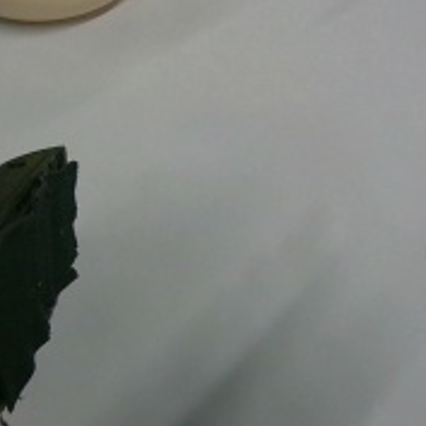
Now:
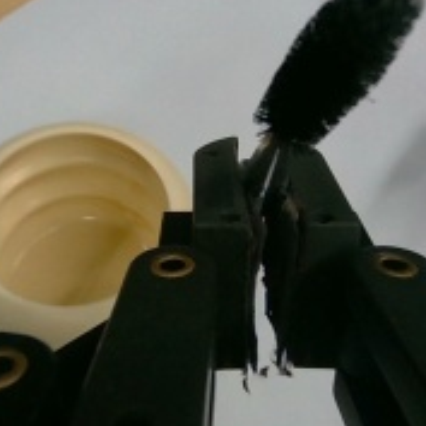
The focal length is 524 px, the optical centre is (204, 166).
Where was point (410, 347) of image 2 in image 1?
on the gripper
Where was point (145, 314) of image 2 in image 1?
on the gripper
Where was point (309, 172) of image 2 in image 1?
on the gripper
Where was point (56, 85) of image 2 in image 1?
out of view
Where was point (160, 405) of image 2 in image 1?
on the gripper
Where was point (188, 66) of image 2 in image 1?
out of view
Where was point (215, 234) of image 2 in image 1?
on the gripper
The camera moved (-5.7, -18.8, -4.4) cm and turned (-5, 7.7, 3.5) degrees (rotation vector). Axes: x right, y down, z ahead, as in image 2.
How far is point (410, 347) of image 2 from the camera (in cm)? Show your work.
In image 1: it moves with the camera, so can't triangulate
Depth ≈ 5.9 cm
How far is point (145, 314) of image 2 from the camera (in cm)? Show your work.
In image 1: it moves with the camera, so can't triangulate
Depth ≈ 6.5 cm
